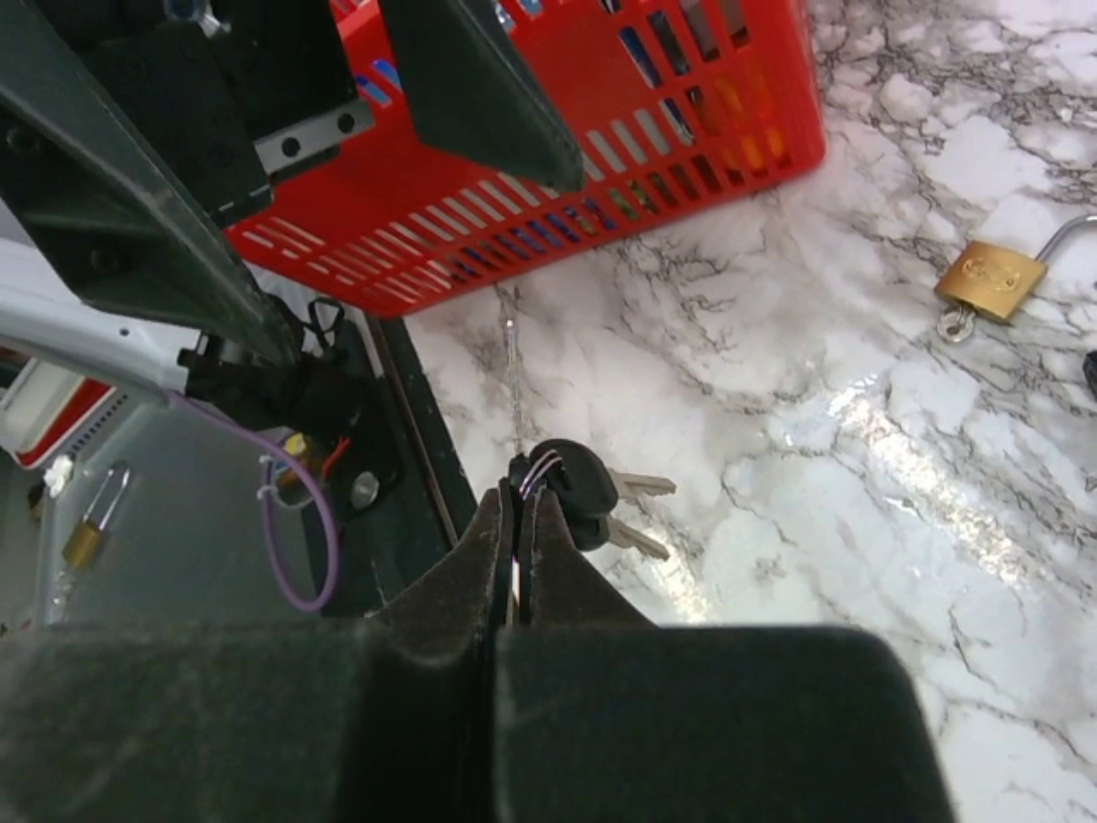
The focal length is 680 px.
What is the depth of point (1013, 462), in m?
0.30
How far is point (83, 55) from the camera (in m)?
0.16
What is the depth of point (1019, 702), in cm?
26.7
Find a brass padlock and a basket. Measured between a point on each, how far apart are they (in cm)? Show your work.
Brass padlock: pixel (988, 282), depth ≈ 31.9 cm
Basket: pixel (688, 102), depth ≈ 34.8 cm
Difference across the image ≈ 17.0 cm
Depth difference = 34.8 - 31.9 = 2.9 cm
Straight-line distance = sqrt(difference across the image^2 + depth difference^2) = sqrt(17.0^2 + 2.9^2) = 17.2 cm
